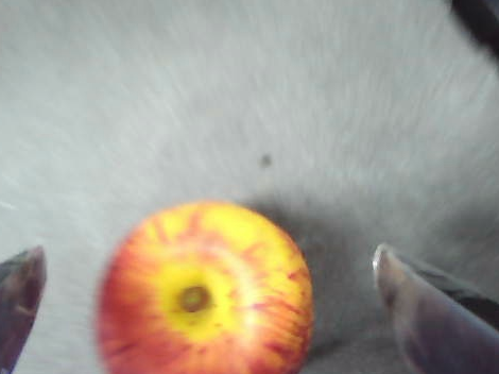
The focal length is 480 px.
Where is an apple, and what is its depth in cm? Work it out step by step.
Location: (204, 300)
Opposite edges: (96, 326), (311, 291)
Size in pixels = √((311 − 96)² + (326 − 291)²) = 218 px
Physical size ≈ 6.2 cm
Depth = focal length × physical size ÷ size in pixels = 480 × 6.2 ÷ 218 = 13.7 cm
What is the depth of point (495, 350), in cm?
8.9
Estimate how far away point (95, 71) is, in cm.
21.8
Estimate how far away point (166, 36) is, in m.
0.219
